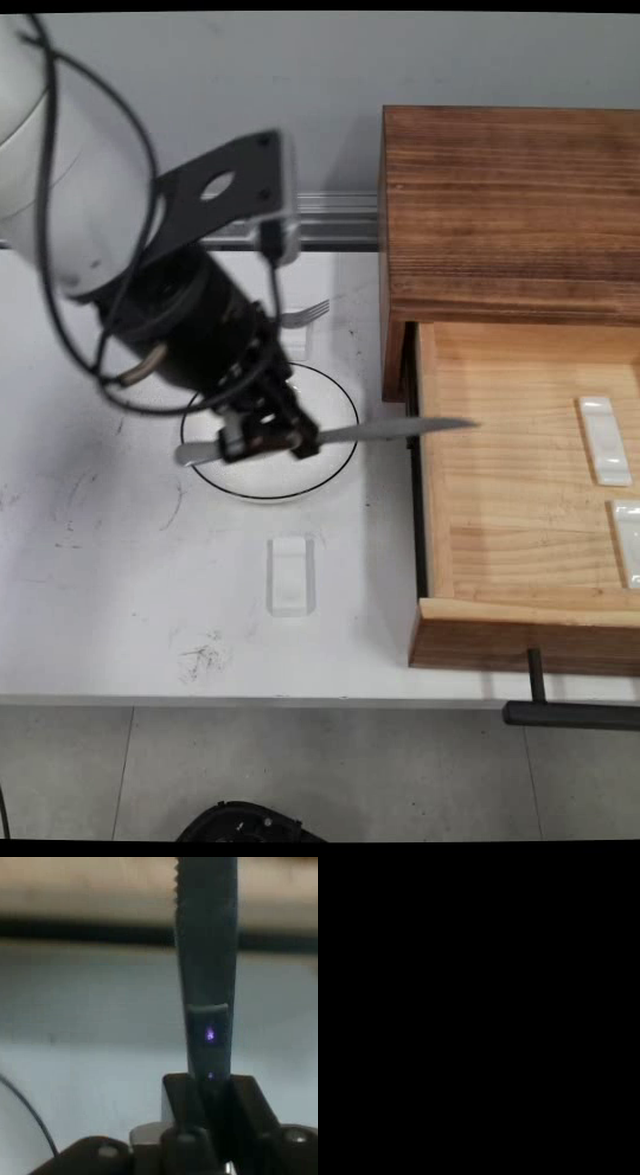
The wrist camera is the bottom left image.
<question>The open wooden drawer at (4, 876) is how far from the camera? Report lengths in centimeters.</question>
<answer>30.0</answer>
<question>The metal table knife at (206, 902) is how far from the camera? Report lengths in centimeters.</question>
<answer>17.4</answer>
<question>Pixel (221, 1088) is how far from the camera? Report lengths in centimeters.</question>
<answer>17.8</answer>
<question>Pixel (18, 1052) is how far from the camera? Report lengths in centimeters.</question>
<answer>40.4</answer>
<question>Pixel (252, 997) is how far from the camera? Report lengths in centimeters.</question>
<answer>41.7</answer>
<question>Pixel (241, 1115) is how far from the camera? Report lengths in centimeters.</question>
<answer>16.1</answer>
